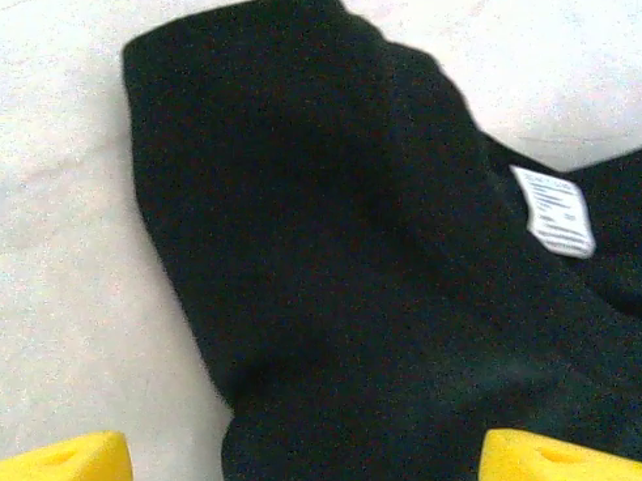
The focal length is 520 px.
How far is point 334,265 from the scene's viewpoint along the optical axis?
13.8cm

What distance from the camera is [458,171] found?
0.15 meters

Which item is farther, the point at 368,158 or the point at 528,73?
the point at 528,73

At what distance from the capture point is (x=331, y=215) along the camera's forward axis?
0.457ft

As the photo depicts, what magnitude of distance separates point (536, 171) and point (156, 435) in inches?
6.03

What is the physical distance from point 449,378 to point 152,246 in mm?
87

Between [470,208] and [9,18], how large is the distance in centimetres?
12.6

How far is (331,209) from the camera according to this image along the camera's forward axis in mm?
139

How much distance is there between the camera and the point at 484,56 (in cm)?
18.9

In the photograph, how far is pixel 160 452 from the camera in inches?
5.28

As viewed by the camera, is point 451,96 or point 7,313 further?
point 451,96

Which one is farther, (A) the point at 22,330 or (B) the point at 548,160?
(B) the point at 548,160

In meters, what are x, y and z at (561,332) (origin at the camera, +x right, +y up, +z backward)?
(0.074, -0.028, -0.159)

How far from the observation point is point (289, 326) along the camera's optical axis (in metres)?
0.13

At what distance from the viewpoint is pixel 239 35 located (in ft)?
0.44

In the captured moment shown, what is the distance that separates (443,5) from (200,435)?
0.16 metres

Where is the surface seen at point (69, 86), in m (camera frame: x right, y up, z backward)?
(-0.062, 0.038, -0.125)

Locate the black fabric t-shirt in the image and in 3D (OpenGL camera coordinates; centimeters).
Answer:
(348,276), at (0.7, -1.0, -13.8)
